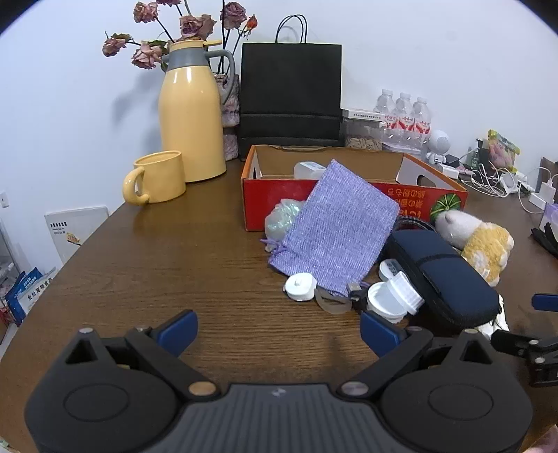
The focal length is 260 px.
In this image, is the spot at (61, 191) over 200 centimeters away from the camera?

No.

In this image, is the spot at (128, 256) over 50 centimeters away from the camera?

No.

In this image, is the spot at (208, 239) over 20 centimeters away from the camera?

Yes.

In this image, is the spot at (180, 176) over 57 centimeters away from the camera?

No.

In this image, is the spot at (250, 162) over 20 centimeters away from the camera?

Yes.

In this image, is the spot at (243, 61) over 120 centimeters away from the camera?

No.

